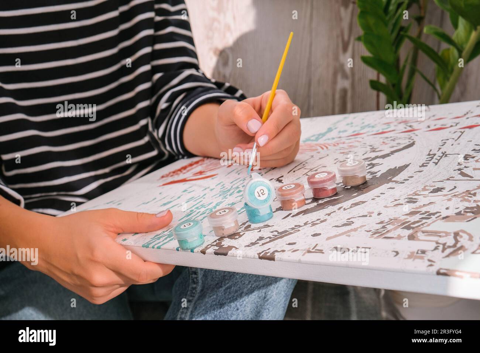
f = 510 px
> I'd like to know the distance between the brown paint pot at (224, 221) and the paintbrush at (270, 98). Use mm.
approximately 188 mm
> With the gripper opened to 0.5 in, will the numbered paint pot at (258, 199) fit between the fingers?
no
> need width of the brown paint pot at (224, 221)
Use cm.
approximately 2.6 cm
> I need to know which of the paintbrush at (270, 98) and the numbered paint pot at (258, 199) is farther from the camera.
the paintbrush
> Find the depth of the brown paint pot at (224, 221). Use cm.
approximately 45.1 cm
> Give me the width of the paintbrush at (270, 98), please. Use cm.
approximately 0.5 cm
